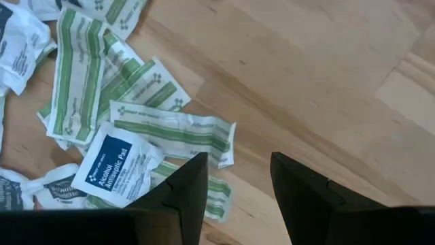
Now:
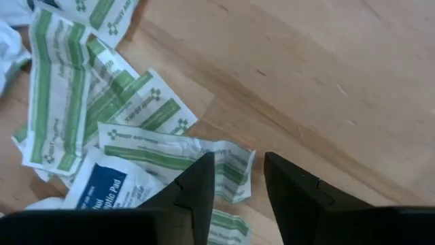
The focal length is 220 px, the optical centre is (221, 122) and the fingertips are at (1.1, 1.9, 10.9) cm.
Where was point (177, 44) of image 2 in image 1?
[176, 38]
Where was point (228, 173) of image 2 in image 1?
[214, 143]
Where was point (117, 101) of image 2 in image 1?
[126, 83]
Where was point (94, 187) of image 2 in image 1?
[105, 154]
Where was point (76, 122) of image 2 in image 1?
[92, 100]
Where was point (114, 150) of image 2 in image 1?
[122, 123]
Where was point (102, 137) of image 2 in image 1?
[112, 113]
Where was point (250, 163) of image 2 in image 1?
[231, 133]
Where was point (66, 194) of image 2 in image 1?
[82, 162]
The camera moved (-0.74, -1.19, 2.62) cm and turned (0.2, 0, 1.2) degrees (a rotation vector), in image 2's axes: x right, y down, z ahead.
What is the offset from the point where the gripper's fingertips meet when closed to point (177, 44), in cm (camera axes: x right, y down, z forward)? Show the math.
Same point in image 1: (176, 38)
Lens distortion: small
Corrected for the turn = (176, 38) rotated by (-0.2, 0, -1.2) degrees = (174, 40)
Disparity in y = 40 − 44 = -4 px, too small to triangulate
Estimated depth ≈ 10.5 cm
Right of the camera = (x − centre x) × depth ÷ focal length = (177 − 221) × 10.5 ÷ 220 = -2.1 cm
Down from the camera = (y − centre y) × depth ÷ focal length = (44 − 122) × 10.5 ÷ 220 = -3.7 cm
Offset = (right, down, depth) − fingertips = (-2.1, -3.7, 10.5) − (1.1, 1.9, 10.9) = (-3.2, -5.6, -0.4) cm
Between the fingers? no
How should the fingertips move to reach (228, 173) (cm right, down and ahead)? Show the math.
Same point in image 1: (214, 143)
Lens distortion: small
Corrected for the turn = (214, 143) rotated by (-0.2, 0, -1.2) degrees = (214, 144)
Disparity in y = 144 − 173 = -29 px
Pixels from centre = 144 − 122 = 22 px
Depth = (focal length × move down − pixels from centre × move ahead) ÷ disparity = (220 × (-1.19) − 22 × 2.62) ÷ (-29) = (-261.8 − 57.64) ÷ (-29) = -319.44 ÷ (-29) = 11.0 cm
Right of the camera = (x − centre x) × depth ÷ focal length = (228 − 221) × 11.0 ÷ 220 = 0.3 cm
Down from the camera = (y − centre y) × depth ÷ focal length = (173 − 122) × 11.0 ÷ 220 = 2.5 cm
Offset = (right, down, depth) − fingertips = (0.3, 2.5, 11.0) − (1.1, 1.9, 10.9) = (-0.8, 0.6, 0.1) cm
Between the fingers? yes
